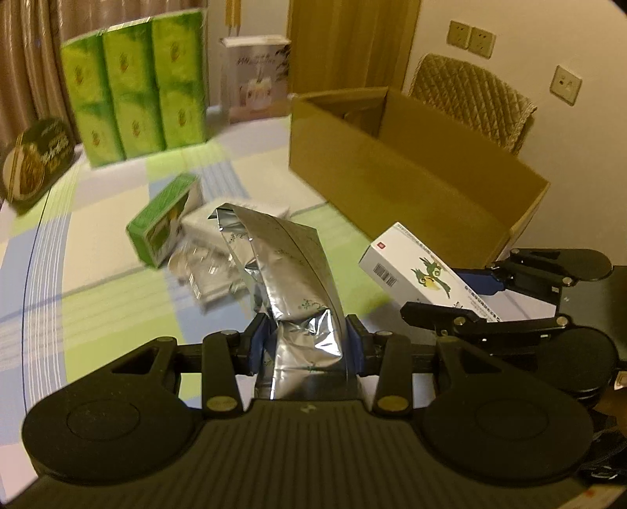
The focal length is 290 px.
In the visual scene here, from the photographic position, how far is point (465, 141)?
0.39m

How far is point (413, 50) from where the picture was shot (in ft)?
2.69

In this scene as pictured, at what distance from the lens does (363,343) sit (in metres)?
0.10

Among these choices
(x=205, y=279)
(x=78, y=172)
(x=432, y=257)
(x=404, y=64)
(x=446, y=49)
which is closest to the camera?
(x=432, y=257)

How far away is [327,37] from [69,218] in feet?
2.47

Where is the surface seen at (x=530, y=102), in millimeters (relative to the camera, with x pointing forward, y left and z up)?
(541, -596, 395)

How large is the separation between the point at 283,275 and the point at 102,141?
506 millimetres

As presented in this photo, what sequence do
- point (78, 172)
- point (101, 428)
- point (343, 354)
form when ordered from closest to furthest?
point (101, 428)
point (343, 354)
point (78, 172)

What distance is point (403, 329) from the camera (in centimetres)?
28.6

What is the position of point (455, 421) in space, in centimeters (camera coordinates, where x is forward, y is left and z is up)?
(4.9, -3.2, -3.7)

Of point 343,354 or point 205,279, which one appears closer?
point 343,354

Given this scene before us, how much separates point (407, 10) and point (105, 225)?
3.401ft

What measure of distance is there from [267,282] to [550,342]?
0.474 feet

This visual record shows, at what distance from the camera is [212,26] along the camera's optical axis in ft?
3.15

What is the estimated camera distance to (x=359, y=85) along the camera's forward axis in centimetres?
84.0

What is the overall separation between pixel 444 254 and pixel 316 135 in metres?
0.22

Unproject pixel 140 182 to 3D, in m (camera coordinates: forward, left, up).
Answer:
(0.415, 0.276, 0.111)

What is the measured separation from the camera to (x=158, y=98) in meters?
0.41

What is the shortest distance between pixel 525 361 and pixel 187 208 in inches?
14.18

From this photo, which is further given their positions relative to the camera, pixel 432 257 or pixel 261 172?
pixel 261 172

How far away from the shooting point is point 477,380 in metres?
0.06

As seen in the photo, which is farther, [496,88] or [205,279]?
[496,88]

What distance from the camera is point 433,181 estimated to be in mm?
251
